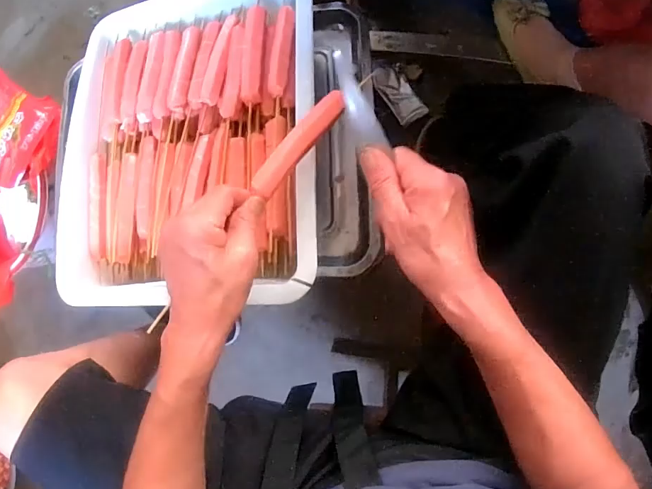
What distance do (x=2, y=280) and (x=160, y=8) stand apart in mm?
486

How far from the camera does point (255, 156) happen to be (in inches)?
16.22

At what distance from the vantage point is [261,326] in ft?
2.521

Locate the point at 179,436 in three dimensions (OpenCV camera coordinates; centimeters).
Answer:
(-11.0, 13.9, 28.6)

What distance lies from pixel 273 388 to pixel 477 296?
52.0cm

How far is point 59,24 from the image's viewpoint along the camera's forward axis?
0.825 metres

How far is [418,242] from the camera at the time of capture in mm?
300

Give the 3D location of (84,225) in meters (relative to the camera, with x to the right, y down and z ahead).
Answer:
(-0.264, -0.029, 0.427)

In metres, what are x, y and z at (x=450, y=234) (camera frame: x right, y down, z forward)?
(0.087, -0.008, 0.297)

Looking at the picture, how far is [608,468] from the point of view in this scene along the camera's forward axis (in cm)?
25.8

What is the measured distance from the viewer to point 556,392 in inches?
11.03

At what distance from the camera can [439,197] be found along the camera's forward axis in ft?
0.974

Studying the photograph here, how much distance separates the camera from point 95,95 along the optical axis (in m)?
0.434

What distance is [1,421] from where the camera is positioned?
0.964 ft
